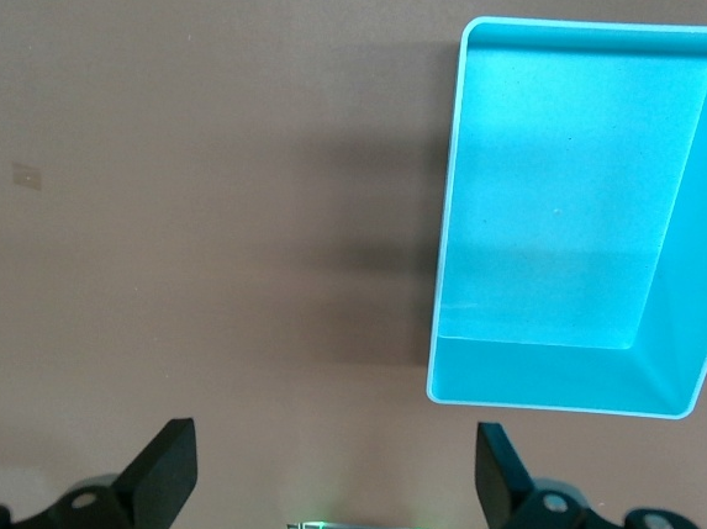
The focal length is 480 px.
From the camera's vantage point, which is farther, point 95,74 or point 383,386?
point 383,386

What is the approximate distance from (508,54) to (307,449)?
0.50 m

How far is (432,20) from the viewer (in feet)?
1.35

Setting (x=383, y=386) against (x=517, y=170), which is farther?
(x=383, y=386)

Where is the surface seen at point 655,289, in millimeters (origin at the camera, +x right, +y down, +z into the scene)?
(309, 25, 472)

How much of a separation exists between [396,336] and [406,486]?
0.22 metres

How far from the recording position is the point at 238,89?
448mm

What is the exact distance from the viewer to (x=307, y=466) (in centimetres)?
61.4

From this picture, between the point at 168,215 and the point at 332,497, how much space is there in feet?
1.36

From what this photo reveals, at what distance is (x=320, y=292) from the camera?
0.52m

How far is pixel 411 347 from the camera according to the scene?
534 mm

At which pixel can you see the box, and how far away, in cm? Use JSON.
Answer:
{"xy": [702, 273], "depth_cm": 40.4}

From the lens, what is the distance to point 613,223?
1.513ft

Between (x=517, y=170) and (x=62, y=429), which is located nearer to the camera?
(x=517, y=170)

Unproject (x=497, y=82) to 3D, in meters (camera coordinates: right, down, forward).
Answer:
(0.131, -0.165, 0.424)

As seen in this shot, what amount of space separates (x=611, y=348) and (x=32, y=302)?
65.4 cm

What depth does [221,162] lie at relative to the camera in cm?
47.5

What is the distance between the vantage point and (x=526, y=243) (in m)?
0.48
